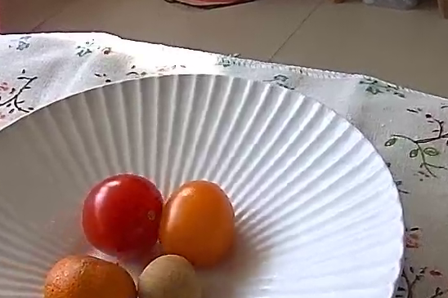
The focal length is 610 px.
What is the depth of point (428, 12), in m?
1.09
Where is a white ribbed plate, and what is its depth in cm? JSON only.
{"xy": [318, 208], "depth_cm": 24.7}
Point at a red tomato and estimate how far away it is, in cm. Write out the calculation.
Location: (123, 208)
Opposite edges: (82, 207), (159, 221)
Size in pixels = sqrt((159 - 82)^2 + (221 - 207)^2) = 78 px
Actual size: about 3.4 cm
Depth = focal length * actual size / size in pixels = 610 * 3.4 / 78 = 26.6 cm
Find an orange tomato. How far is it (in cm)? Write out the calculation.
Location: (199, 212)
Opposite edges: (160, 224), (234, 224)
Size in pixels = 234 - 160 = 74 px
Actual size: about 3.0 cm
Depth = focal length * actual size / size in pixels = 610 * 3.0 / 74 = 24.7 cm
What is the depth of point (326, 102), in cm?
34.9
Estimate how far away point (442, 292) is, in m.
0.24
